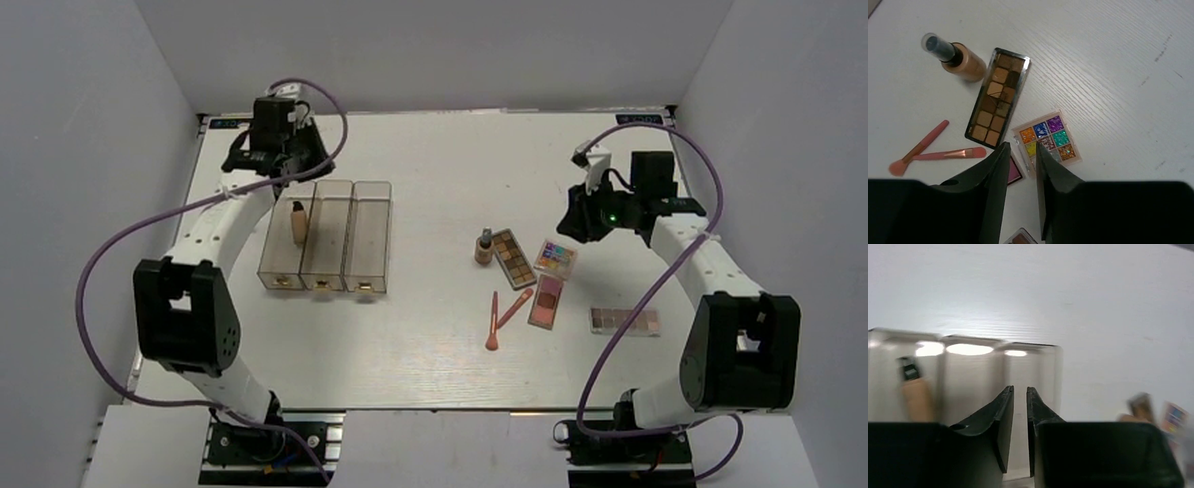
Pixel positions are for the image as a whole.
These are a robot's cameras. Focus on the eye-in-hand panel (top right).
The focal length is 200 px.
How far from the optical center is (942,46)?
19.4 centimetres

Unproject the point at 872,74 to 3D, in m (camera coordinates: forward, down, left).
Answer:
(0.308, -0.080, 0.248)

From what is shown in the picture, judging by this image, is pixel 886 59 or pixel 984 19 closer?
pixel 984 19

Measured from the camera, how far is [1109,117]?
0.817 feet

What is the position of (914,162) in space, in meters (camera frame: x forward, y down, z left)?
(0.294, 0.057, 0.174)

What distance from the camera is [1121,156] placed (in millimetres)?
246

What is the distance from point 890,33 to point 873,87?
87 mm

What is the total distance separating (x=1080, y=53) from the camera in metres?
0.256

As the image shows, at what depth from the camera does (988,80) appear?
0.887 feet

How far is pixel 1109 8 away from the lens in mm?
250

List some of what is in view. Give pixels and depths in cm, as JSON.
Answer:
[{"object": "upright beige bottle", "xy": [962, 61], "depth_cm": 22.6}, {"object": "brown-toned palette", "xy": [997, 97], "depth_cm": 26.8}, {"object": "multicolour palette", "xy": [1046, 138], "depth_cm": 25.7}]

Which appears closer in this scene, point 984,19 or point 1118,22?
point 1118,22

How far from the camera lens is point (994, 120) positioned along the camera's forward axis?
26.9cm

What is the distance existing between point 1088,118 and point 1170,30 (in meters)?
0.143

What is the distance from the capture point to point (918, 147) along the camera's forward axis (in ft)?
0.945

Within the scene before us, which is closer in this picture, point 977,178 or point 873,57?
point 977,178

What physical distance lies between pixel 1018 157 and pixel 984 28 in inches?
7.35

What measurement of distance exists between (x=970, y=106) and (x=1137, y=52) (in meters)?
0.229
